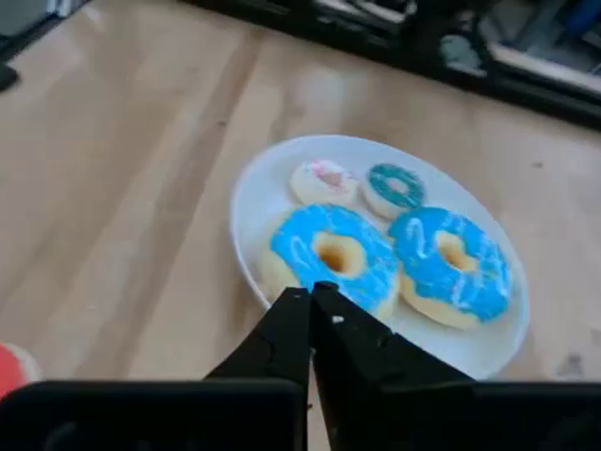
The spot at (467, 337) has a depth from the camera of 24.5 centimetres.
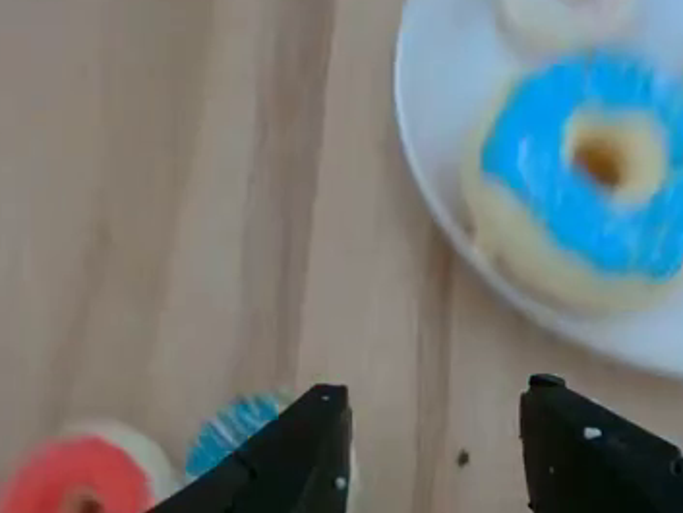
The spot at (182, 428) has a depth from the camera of 18.6 centimetres.
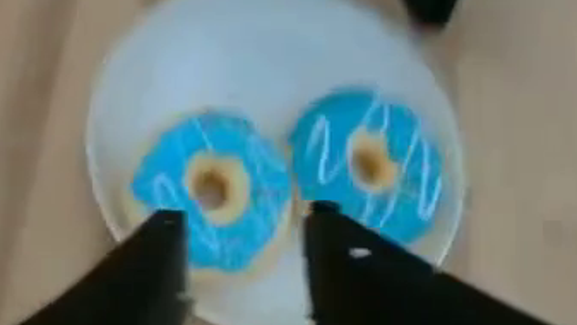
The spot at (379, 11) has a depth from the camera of 34.7 centimetres.
